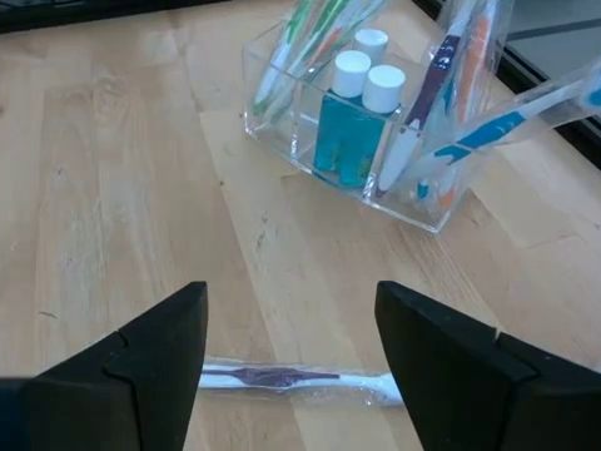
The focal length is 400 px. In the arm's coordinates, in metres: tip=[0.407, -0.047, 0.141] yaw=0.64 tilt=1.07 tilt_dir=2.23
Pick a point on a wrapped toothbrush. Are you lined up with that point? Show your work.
Wrapped toothbrush: at (287, 375)
Going straight down, the gripper lands at: (282, 429)
Error right in the picture ~ 0.004 m
Error up in the picture ~ 0.025 m
Picture right, in the arm's axes = (cos(yaw), sin(yaw)) = (cos(0.64), sin(0.64)) = (0.802, 0.597)
Picture up, in the arm's axes = (-sin(yaw), cos(yaw)) = (-0.597, 0.802)
Move = error right * picture right + error up * picture up = 0.004 * (0.802, 0.597) + 0.025 * (-0.597, 0.802) = (-0.012, 0.022) m
Goal = tip + move = (0.407, -0.047) + (-0.012, 0.022) = (0.395, -0.025) m
Distance to move = sqrt((-0.012)**2 + 0.022**2) = 0.025 m
Lined up (within 0.02 m)? 0.025 >= 0.02, so no
